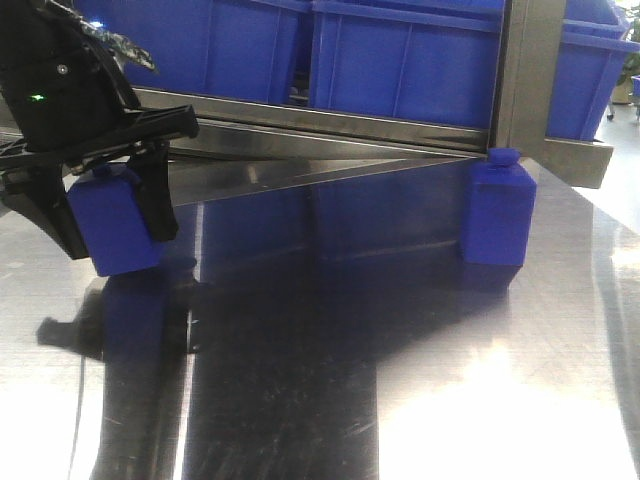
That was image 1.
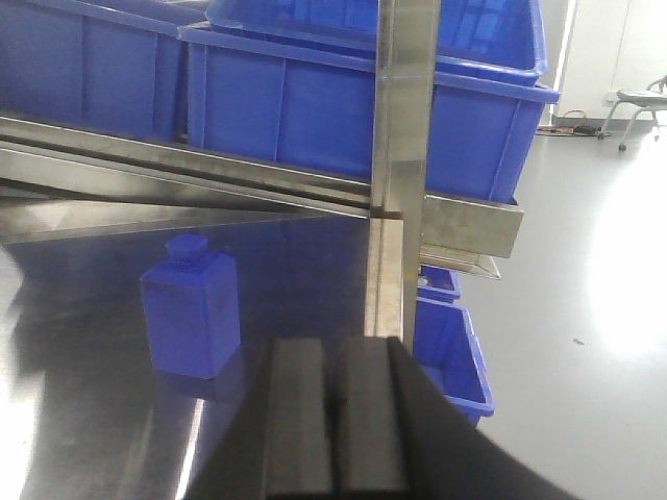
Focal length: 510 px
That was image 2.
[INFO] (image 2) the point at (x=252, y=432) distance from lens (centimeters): 8.3
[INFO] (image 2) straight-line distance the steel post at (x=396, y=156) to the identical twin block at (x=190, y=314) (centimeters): 34.2
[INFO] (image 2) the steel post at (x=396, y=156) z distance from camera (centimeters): 58.9
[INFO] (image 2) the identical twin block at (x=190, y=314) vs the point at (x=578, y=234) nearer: identical twin block at (x=190, y=314)
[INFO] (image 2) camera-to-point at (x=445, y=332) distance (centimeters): 123.3
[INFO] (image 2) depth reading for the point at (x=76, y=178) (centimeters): 65.2
